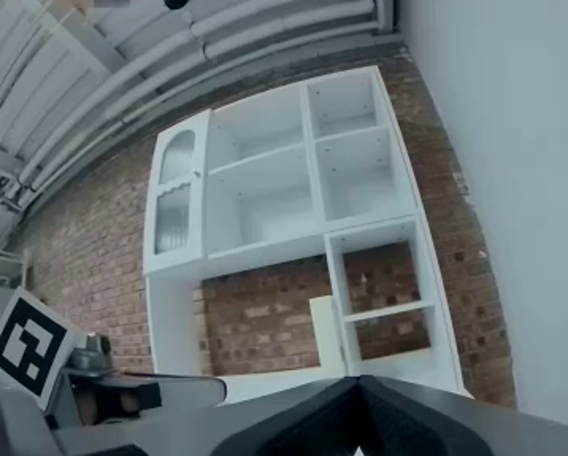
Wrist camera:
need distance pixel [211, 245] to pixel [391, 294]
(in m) 0.663 m.
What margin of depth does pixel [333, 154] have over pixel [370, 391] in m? 0.761 m.
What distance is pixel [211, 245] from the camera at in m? 0.848 m.
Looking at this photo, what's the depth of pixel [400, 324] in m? 0.753 m.
